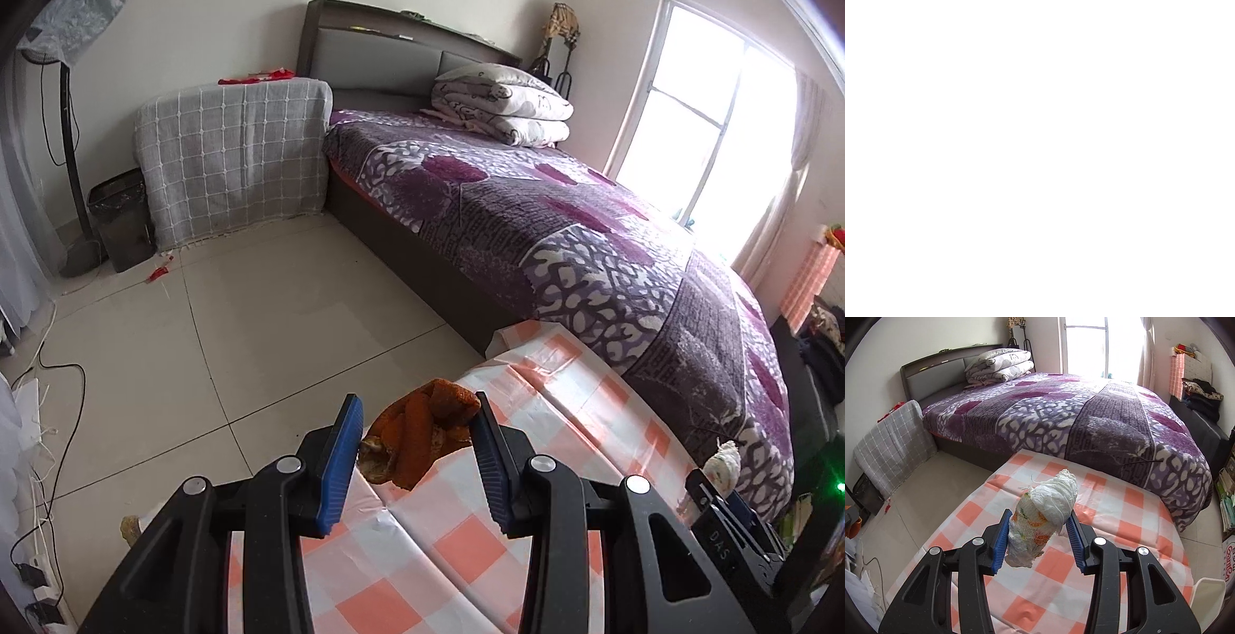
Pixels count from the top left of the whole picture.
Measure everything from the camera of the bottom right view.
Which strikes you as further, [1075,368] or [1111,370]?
[1075,368]

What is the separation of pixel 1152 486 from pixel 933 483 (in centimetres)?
109.2

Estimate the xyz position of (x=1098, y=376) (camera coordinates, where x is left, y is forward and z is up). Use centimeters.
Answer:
(-92.6, 185.6, 157.1)

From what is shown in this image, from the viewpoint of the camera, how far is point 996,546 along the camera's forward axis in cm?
7.2

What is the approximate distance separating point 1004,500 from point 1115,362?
243.2 centimetres

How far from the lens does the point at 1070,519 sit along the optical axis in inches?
3.93

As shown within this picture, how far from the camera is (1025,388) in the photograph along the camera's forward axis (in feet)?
2.945

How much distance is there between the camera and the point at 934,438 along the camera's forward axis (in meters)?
0.976

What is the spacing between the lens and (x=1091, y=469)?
402 millimetres

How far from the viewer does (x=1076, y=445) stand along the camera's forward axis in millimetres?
418

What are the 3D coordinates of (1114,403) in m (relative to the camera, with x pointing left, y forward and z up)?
(-0.328, 0.547, 0.321)

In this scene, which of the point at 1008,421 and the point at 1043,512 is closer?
the point at 1043,512

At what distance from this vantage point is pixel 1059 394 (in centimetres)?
67.3

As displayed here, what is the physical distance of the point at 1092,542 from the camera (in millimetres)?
73

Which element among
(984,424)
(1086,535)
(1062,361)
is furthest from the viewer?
(1062,361)

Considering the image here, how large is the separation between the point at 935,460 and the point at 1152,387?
8.629ft

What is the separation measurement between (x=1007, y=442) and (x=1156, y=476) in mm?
514
